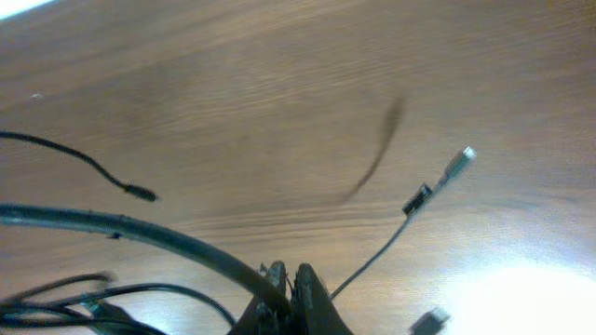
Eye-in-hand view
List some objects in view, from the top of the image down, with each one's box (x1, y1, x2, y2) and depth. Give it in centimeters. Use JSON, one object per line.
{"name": "black cable", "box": [0, 131, 157, 202], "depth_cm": 43.5}
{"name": "black plastic connector", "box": [402, 183, 432, 216], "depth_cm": 34.9}
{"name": "black plastic connector", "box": [124, 184, 157, 202], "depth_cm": 43.3}
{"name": "black cable", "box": [0, 273, 114, 305], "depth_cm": 44.4}
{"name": "black cable", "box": [47, 283, 237, 327], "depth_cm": 44.1}

